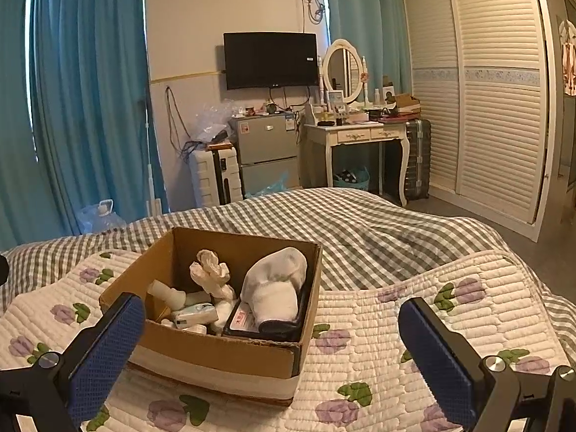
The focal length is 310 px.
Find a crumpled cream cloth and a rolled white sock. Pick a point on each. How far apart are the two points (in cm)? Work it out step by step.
Crumpled cream cloth: at (210, 268), depth ≈ 39.4 cm
Rolled white sock: at (273, 287), depth ≈ 33.8 cm
Gap in the image plane ≈ 8.4 cm
Depth gap = 39.4 - 33.8 = 5.6 cm
Total distance = √(gap in the image plane² + depth gap²) = √(8.4² + 5.6²) = 10.1 cm
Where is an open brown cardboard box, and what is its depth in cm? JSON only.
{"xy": [220, 350], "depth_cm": 24.9}
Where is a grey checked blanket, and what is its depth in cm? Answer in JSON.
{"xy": [372, 222], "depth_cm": 59.2}
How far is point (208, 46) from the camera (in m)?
1.964
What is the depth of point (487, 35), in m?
1.519
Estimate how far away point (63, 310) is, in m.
0.375
